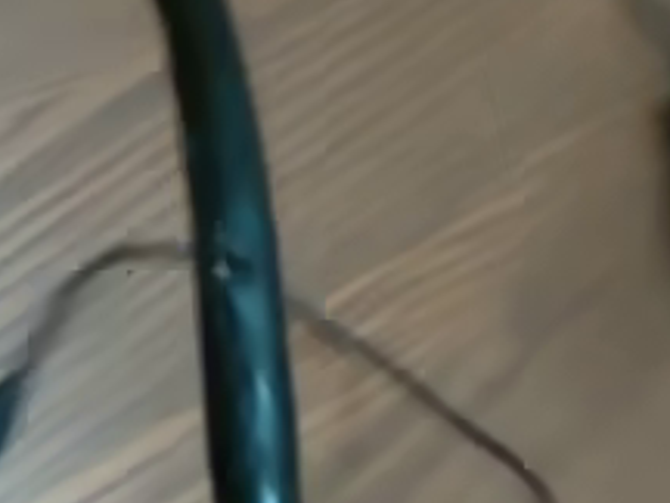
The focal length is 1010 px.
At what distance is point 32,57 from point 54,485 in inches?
6.16

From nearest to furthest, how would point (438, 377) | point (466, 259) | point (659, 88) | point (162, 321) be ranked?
point (162, 321) < point (438, 377) < point (466, 259) < point (659, 88)

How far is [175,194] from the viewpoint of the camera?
39.6cm

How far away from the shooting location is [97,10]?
39.8cm

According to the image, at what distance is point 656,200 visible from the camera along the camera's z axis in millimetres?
571

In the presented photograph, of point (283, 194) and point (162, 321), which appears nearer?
point (162, 321)

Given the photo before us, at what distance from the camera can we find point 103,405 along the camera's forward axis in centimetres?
35.6

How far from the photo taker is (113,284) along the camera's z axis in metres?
0.37

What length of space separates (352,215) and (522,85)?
14.3cm

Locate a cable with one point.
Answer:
[237, 364]

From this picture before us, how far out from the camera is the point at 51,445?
1.119ft

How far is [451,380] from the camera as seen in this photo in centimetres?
45.1

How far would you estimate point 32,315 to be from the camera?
350 mm

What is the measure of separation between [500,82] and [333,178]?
128 millimetres

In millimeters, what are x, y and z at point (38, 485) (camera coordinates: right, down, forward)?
(-100, 80, 335)

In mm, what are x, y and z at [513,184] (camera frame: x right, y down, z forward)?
(89, -32, 509)

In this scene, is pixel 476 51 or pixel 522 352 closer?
pixel 522 352

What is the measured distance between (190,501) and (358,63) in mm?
215
